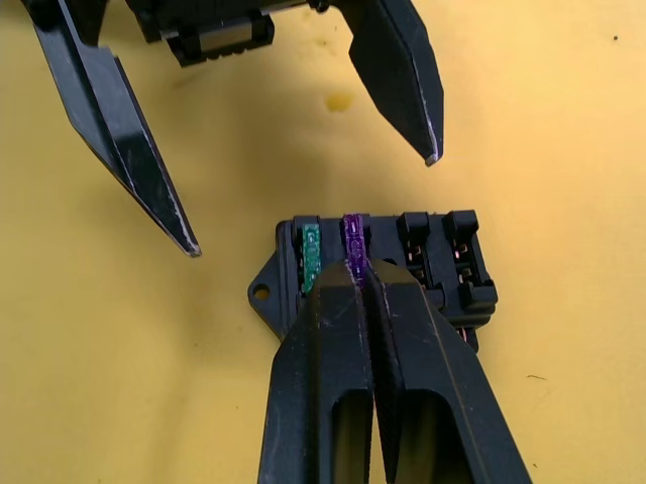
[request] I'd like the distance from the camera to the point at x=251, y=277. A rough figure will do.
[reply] Around 0.13 meters.
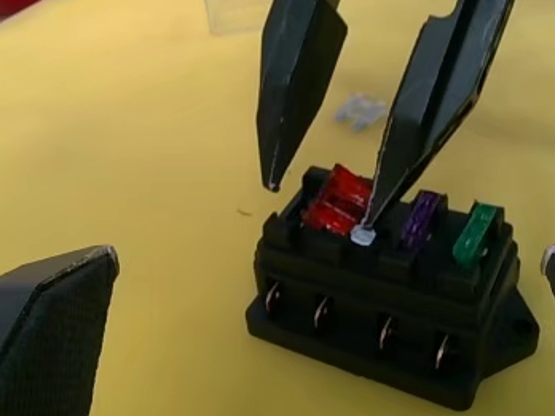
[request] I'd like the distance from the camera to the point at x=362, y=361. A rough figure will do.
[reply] Around 0.16 meters.
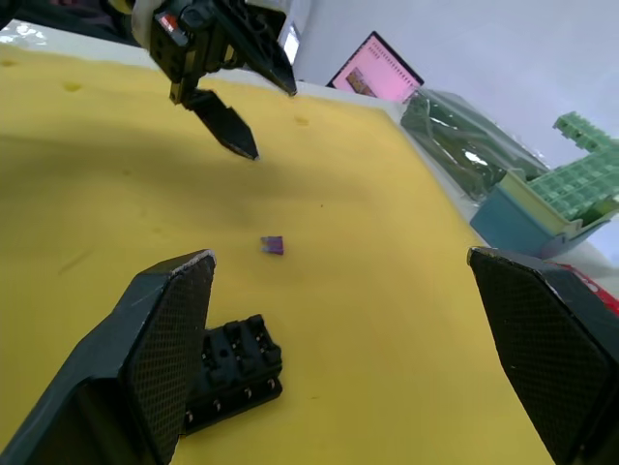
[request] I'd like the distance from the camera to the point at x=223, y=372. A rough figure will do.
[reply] Around 0.19 meters.
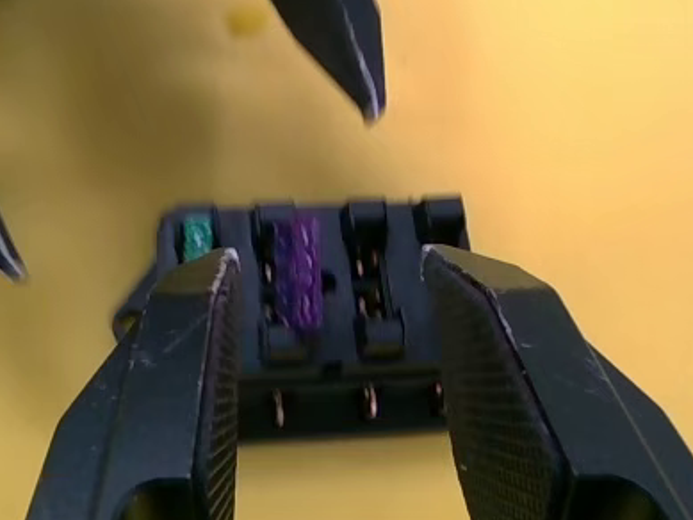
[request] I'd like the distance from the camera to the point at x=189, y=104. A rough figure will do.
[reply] Around 0.17 meters.
